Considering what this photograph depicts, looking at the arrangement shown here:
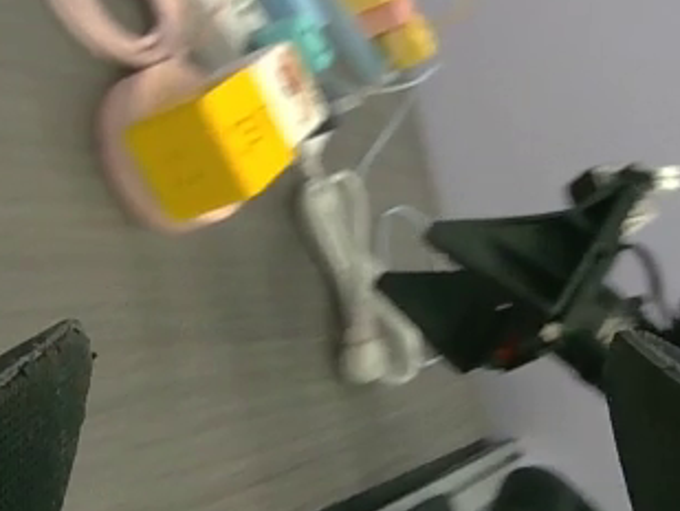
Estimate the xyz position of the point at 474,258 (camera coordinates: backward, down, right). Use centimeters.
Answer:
(-45.4, 0.2, 7.1)

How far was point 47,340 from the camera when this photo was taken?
0.138 meters

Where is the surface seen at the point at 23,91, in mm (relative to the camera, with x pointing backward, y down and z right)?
(-451, -85, -164)

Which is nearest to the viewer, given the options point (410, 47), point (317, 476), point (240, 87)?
point (240, 87)

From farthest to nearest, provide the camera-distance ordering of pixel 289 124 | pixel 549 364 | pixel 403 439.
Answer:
pixel 549 364 → pixel 403 439 → pixel 289 124

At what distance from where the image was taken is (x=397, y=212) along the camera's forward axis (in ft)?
2.662

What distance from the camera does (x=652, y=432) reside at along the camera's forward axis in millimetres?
127

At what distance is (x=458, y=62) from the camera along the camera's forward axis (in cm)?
94.9

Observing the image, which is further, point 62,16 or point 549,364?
point 549,364

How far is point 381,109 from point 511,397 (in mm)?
343

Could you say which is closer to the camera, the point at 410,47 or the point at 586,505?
the point at 586,505

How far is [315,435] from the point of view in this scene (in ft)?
1.983

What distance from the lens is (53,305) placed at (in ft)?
1.429

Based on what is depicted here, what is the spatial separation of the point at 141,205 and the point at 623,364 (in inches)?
15.25

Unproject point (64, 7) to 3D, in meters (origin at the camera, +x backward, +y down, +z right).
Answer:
(-0.492, -0.140, -0.156)

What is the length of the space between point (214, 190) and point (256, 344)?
0.145 metres

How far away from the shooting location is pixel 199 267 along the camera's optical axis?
0.540 metres

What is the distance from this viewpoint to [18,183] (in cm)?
43.5

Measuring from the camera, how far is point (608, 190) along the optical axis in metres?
0.475

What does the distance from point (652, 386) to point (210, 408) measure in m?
0.414

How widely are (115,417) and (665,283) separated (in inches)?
23.14

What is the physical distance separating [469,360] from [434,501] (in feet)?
0.745
